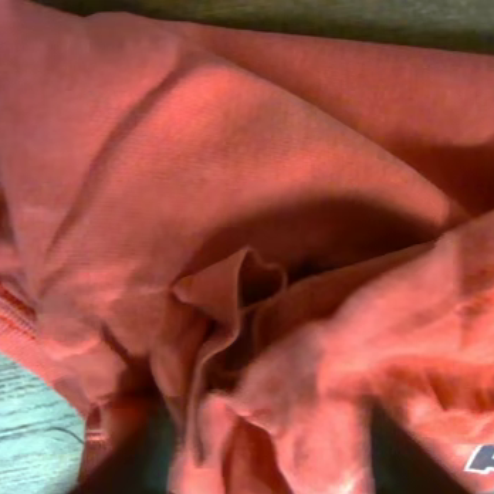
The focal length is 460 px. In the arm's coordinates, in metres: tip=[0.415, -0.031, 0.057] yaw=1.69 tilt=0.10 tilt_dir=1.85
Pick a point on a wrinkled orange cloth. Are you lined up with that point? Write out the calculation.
Wrinkled orange cloth: at (288, 226)
Spot straight below the gripper: (269, 419)
Error right in the image ≈ 0.007 m
Error up in the image ≈ 0.032 m
Image right, in the arm's axes = (cos(yaw), sin(yaw)) = (cos(1.69), sin(1.69)) = (-0.119, 0.993)
Image up, in the arm's axes = (-sin(yaw), cos(yaw)) = (-0.993, -0.119)
Move = error right × image right + error up × image up = 0.007 × (-0.119, 0.993) + 0.032 × (-0.993, -0.119) = (-0.033, 0.003) m
Target = tip + move = (0.415, -0.031) + (-0.033, 0.003) = (0.382, -0.028) m
Length of the move = √((-0.033)² + 0.003²) = 0.033 m
Lined up (within 0.02 m)? 0.033 ≥ 0.02, so no
